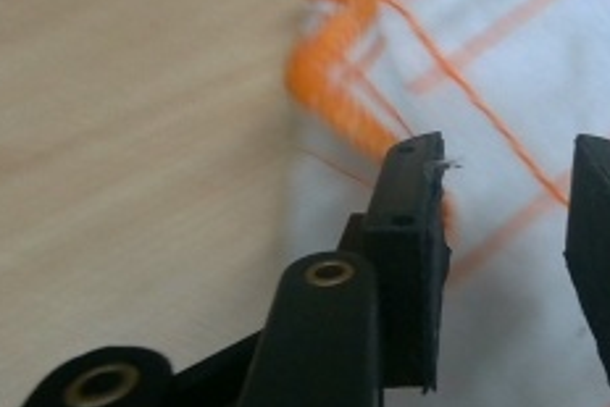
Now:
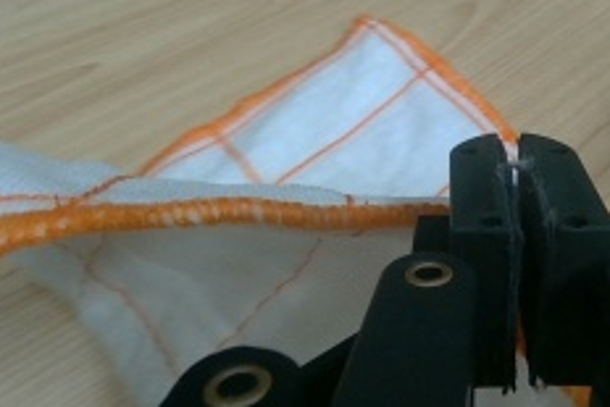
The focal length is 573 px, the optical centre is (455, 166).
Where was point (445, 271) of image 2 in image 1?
on the gripper
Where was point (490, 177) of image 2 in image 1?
on the gripper
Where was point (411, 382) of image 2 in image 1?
on the gripper
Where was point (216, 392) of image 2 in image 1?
on the gripper
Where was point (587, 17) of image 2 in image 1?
out of view
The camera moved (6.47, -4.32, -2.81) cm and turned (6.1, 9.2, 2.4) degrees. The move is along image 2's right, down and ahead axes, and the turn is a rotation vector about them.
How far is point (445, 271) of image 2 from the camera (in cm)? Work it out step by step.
Match in image 1: it moves with the camera, so can't triangulate
Depth ~ 7.3 cm
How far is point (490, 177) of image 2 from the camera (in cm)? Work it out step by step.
Match in image 1: it moves with the camera, so can't triangulate
Depth ~ 9.6 cm
